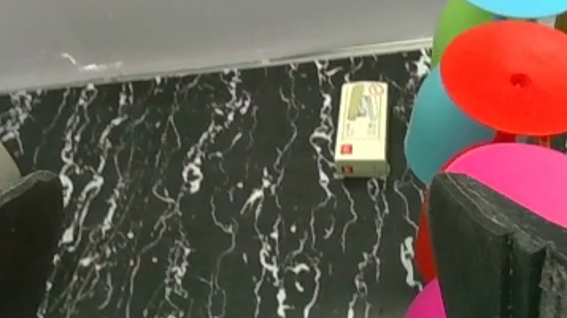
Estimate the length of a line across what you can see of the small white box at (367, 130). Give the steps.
Physical size ~ 5.6 cm
Edge pixels: (337, 130), (388, 130)
Size in pixels = 388 - 337 = 51 px
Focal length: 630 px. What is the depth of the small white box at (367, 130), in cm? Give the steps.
Distance from the camera = focal length * physical size / size in pixels = 630 * 5.6 / 51 = 69.2 cm
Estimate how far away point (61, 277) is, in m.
0.688
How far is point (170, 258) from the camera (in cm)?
67.3
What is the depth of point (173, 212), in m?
0.713
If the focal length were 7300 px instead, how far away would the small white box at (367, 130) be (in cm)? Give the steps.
Distance from the camera = focal length * physical size / size in pixels = 7300 * 5.6 / 51 = 801.6 cm
